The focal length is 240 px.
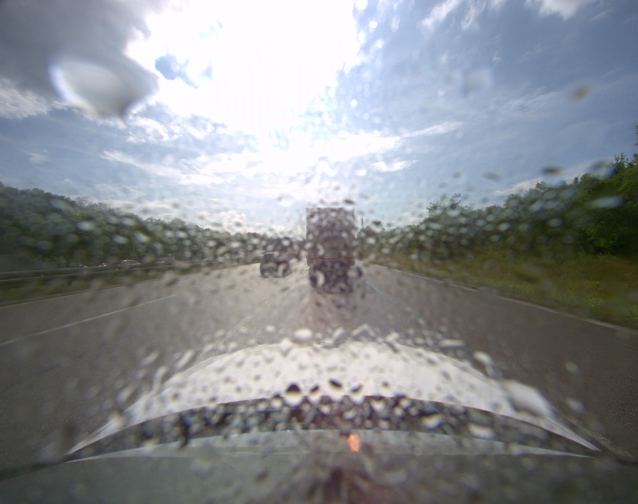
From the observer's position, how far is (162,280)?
1340 cm

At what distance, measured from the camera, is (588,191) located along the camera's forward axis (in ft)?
42.8

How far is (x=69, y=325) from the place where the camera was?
5.12m

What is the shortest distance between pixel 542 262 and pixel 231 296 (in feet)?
56.0

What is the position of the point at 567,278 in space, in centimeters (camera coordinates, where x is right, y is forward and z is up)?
(1156, 1131, -131)

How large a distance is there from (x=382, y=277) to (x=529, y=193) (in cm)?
1451

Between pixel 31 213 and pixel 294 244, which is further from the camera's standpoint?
pixel 31 213

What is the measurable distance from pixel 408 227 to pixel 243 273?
33.0 metres

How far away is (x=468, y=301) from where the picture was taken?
6.89 metres

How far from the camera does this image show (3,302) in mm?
7675

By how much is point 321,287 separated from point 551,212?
47.4 feet

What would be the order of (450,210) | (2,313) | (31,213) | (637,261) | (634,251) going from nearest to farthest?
(2,313) < (637,261) < (634,251) < (450,210) < (31,213)

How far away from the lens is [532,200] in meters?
16.0

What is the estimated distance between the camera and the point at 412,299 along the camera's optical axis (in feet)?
24.1

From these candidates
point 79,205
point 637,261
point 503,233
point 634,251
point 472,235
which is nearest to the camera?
point 637,261

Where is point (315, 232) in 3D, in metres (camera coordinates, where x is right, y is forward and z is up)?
(-0.42, 12.53, 0.94)

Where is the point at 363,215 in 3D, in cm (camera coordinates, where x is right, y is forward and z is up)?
(211, 1251, 179)

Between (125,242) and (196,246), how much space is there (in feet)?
72.3

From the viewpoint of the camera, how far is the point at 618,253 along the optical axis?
36.3 ft

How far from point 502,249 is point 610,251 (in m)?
7.02

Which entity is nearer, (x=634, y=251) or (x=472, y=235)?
(x=634, y=251)

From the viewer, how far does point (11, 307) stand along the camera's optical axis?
685 centimetres

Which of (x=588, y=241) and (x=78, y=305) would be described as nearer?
(x=78, y=305)
